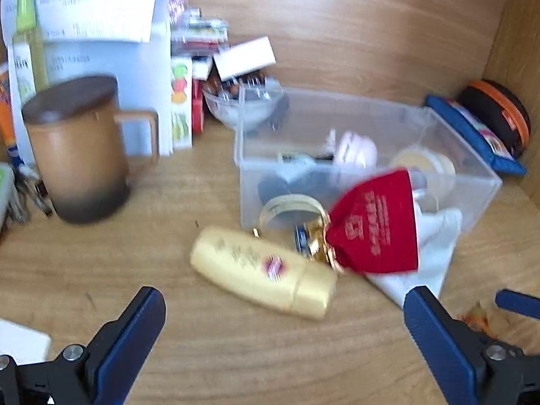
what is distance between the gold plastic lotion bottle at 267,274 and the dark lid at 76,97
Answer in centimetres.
Somewhere around 19.7 cm.
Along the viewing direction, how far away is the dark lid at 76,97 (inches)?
It's roughly 6.9 in from the lens.
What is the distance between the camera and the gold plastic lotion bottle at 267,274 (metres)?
About 0.197 m.
